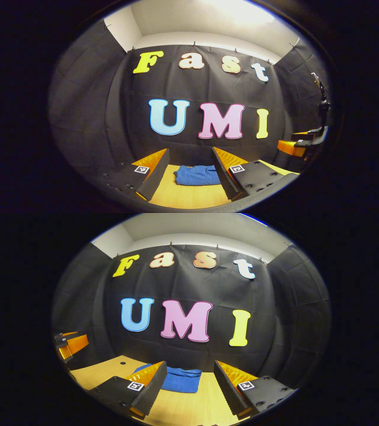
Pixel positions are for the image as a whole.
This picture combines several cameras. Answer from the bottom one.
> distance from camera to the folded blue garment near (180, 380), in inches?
21.0 inches.
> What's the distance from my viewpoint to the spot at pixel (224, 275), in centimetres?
67.4 centimetres.
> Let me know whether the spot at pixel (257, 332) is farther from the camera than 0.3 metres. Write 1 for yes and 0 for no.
1
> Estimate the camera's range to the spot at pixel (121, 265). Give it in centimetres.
66.1 centimetres.
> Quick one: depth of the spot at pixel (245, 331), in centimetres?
64.0 centimetres.
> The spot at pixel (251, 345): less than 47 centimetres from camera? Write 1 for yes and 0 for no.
0
